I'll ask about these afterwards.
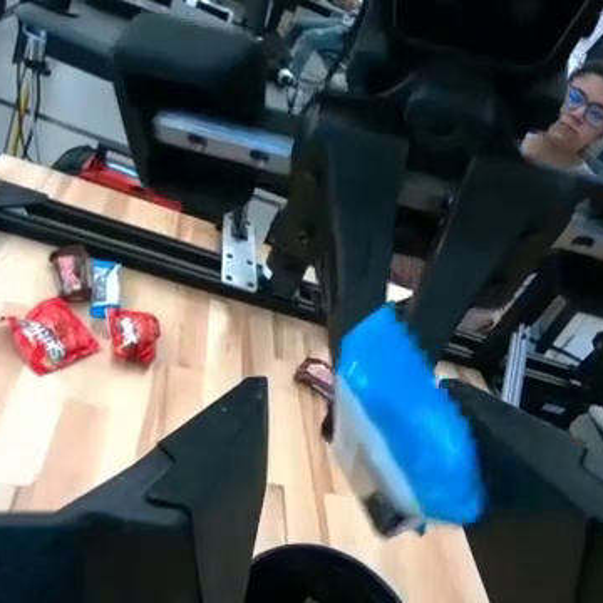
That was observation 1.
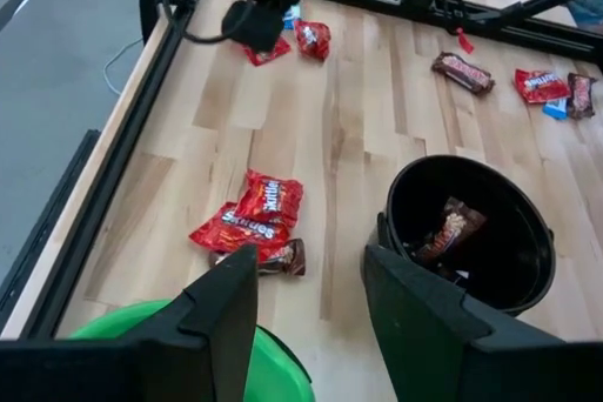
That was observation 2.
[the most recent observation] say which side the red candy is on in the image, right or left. Right.
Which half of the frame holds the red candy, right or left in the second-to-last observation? Left.
